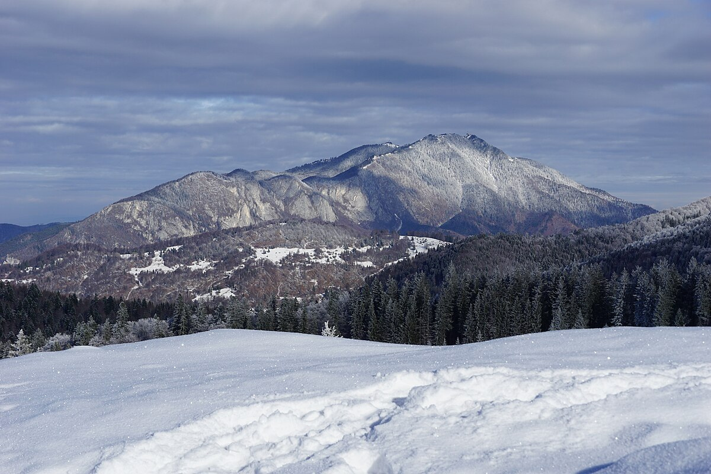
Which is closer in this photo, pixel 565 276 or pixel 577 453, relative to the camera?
pixel 577 453

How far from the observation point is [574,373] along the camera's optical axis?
12.4m

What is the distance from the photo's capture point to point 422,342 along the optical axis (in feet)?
261

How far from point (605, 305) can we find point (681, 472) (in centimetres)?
7073

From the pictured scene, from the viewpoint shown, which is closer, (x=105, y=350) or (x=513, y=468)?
(x=513, y=468)

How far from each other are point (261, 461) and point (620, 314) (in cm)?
6772

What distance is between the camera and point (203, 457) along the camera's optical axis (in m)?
9.02

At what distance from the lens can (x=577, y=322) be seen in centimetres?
6775

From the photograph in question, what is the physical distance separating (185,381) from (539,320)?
215 feet

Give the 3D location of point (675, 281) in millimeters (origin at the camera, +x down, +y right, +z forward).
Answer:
(5245, 37551, 63500)

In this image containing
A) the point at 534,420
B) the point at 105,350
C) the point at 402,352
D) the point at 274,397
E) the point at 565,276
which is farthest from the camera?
the point at 565,276

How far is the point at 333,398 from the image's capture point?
450 inches

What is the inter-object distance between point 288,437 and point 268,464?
3.03 ft

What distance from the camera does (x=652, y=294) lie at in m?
63.9

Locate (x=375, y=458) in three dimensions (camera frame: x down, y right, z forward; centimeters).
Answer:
(358, 32, 873)

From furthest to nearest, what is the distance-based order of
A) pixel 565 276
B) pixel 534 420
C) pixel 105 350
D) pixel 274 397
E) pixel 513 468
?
1. pixel 565 276
2. pixel 105 350
3. pixel 274 397
4. pixel 534 420
5. pixel 513 468

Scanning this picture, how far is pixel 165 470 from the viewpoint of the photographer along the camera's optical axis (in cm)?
870

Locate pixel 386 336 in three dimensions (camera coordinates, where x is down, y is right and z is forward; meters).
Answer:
(14.55, 4.56, 79.38)

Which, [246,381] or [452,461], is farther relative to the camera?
[246,381]

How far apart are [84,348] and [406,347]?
44.1ft

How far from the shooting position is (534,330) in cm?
7150

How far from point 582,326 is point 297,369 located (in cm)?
6003

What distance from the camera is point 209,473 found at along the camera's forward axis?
8.57m
